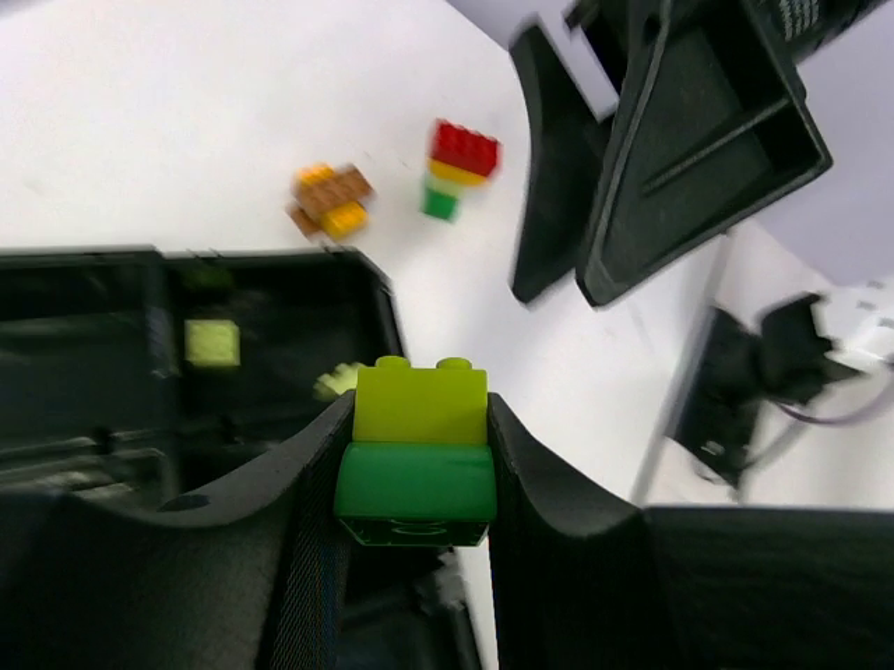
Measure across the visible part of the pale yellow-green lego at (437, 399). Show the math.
Physical span ≈ 3.0 cm
Edge pixels: (357, 398), (487, 401)
Span in the image = √((487 − 357)² + (401 − 398)²) = 130 px
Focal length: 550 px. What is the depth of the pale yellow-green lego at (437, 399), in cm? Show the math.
Depth = focal length × physical span / span in the image = 550 × 3.0 / 130 = 12.7 cm
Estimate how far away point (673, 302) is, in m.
0.639
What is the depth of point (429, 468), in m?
0.109
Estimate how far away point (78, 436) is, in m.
0.285
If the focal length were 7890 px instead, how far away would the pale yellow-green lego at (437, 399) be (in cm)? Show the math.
Depth = focal length × physical span / span in the image = 7890 × 3.0 / 130 = 182.1 cm
